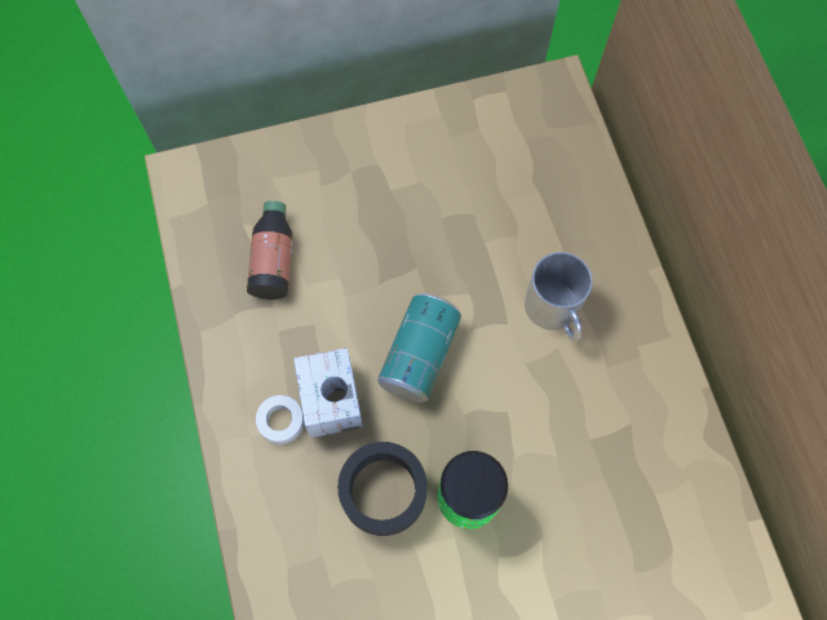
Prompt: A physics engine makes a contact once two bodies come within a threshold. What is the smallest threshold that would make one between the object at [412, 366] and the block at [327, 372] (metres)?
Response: 0.03m

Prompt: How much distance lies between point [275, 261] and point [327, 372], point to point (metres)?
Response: 0.17m

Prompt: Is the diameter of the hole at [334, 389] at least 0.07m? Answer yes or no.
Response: No

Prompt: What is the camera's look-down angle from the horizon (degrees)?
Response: 70°

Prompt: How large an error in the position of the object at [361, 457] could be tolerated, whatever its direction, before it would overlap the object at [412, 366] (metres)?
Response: 0.06m

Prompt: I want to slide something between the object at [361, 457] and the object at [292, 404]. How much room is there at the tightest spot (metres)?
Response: 0.07m

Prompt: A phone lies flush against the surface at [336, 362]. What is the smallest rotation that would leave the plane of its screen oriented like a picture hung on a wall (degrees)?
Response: 90°

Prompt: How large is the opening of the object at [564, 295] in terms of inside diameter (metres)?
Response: 0.07m

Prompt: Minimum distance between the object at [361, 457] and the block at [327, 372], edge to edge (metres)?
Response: 0.03m

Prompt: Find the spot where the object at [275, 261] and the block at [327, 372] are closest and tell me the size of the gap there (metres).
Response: 0.10m

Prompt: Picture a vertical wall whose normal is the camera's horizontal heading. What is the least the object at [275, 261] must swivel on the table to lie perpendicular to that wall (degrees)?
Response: 1°

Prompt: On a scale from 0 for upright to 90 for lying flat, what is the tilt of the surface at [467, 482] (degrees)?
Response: 90°

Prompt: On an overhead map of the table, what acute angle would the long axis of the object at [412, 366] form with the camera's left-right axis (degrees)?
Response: 68°

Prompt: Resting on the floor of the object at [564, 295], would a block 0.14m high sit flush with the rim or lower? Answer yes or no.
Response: No

